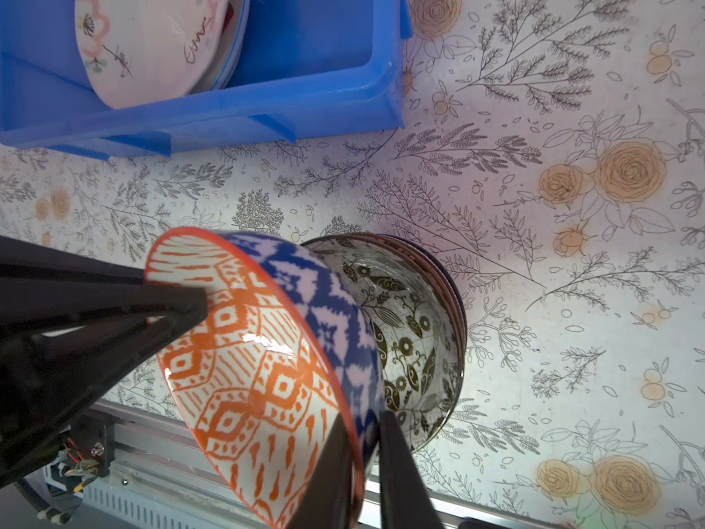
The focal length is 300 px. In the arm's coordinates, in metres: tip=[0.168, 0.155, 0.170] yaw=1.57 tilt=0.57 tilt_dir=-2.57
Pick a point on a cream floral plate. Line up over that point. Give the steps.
Cream floral plate: at (149, 43)
Spot straight below the gripper: (413, 345)
Offset right in the image: about -0.257 m
Offset up in the image: about 0.248 m
Image right, in the arm's axes = (cos(yaw), sin(yaw)) = (cos(1.57), sin(1.57)) = (0.001, 1.000)
Image up, in the arm's axes = (-sin(yaw), cos(yaw)) = (-1.000, 0.001)
Move = offset right * image right + offset up * image up = -0.257 * (0.001, 1.000) + 0.248 * (-1.000, 0.001) = (-0.248, -0.257) m
Target = tip + move = (0.168, 0.155) + (-0.248, -0.257) = (-0.080, -0.102) m
Length of the move = sqrt((-0.248)^2 + (-0.257)^2) = 0.357 m
Already lined up (within 0.02 m)? 0.357 >= 0.02, so no
